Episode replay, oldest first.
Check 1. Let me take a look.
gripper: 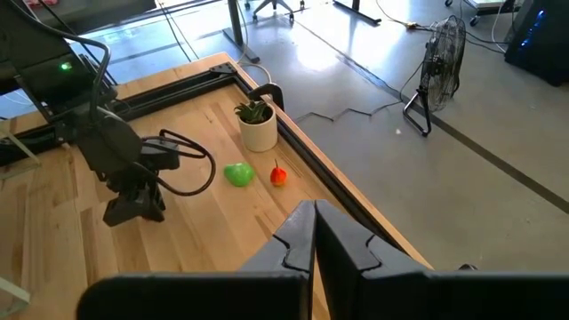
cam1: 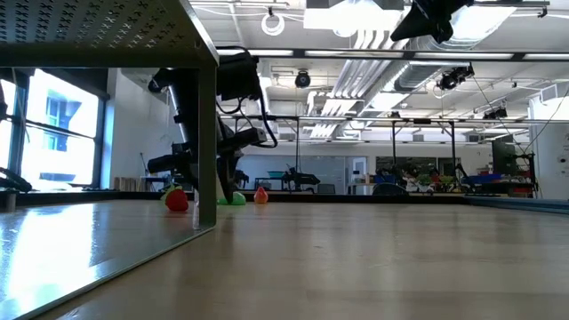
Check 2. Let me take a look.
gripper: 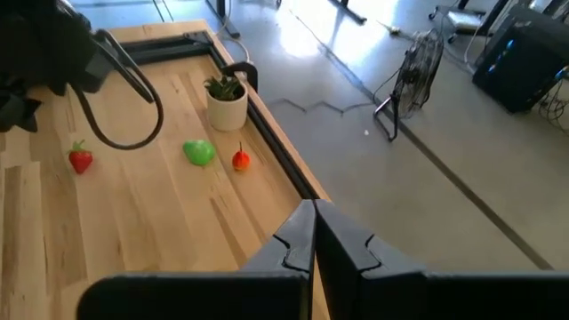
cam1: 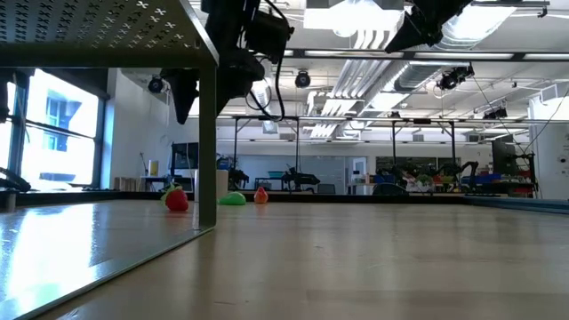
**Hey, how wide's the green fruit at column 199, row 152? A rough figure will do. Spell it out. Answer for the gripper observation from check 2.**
two inches

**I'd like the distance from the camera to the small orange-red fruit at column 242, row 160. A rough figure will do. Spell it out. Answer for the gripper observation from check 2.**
twenty inches

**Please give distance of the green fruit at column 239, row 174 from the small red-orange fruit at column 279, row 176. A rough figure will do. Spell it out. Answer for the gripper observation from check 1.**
three inches

